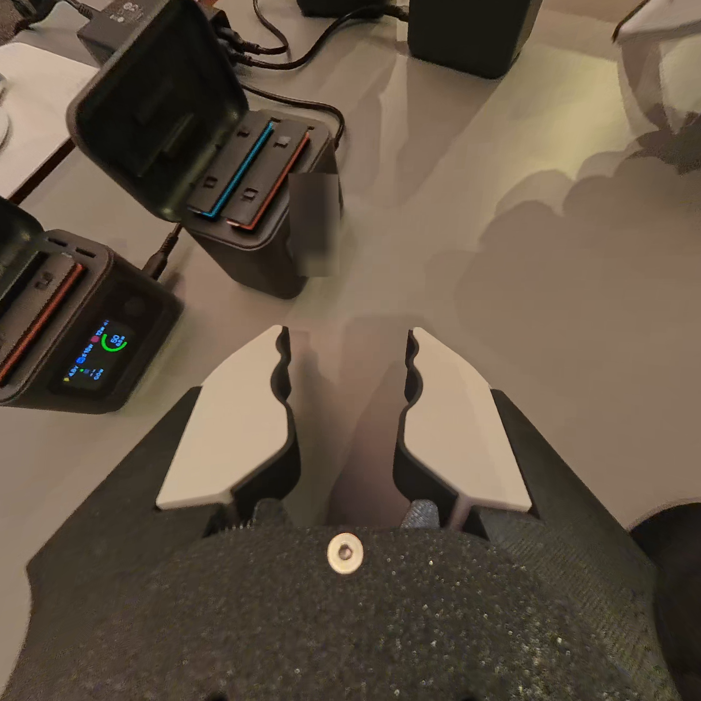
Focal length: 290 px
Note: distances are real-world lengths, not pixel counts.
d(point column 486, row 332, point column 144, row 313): 17.6 cm.
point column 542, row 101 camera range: 19.0 cm.
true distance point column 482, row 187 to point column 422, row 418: 16.2 cm.
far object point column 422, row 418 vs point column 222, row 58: Point column 222, row 58.
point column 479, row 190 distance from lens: 17.6 cm.
